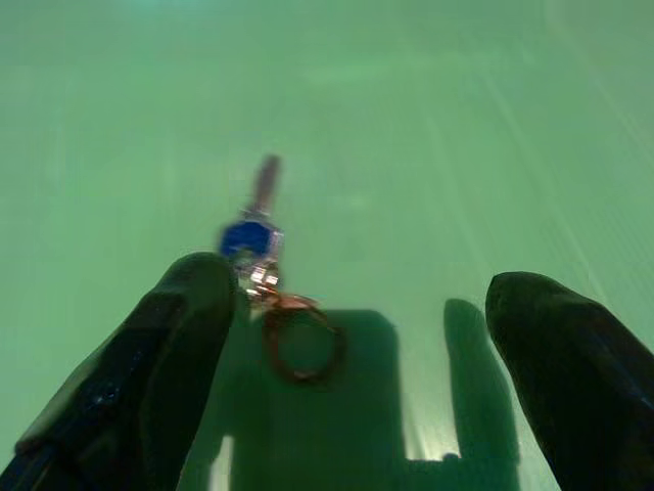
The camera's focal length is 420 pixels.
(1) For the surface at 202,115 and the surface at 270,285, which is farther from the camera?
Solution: surface at 202,115
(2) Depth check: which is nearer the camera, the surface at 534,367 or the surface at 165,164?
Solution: surface at 534,367
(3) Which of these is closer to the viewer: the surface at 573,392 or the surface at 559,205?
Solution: surface at 573,392
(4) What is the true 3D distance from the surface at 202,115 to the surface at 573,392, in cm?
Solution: 15.1
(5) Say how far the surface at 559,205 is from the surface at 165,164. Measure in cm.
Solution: 14.2
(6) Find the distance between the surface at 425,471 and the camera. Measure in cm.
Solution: 10.8
